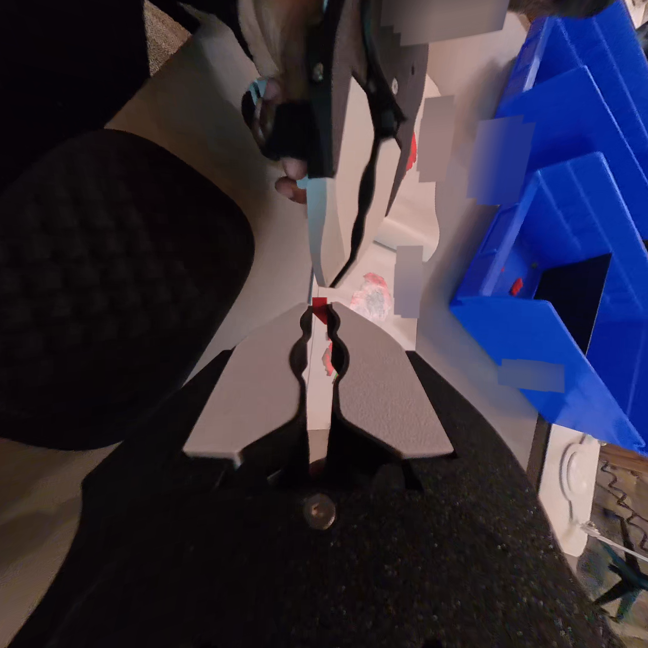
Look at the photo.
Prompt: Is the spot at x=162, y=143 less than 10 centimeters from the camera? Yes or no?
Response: no

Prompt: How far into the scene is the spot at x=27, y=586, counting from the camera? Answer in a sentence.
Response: That's 14.6 centimeters.

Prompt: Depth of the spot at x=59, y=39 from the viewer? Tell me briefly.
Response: Estimated at 14.7 centimeters.

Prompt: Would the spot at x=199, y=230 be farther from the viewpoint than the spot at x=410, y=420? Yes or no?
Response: yes

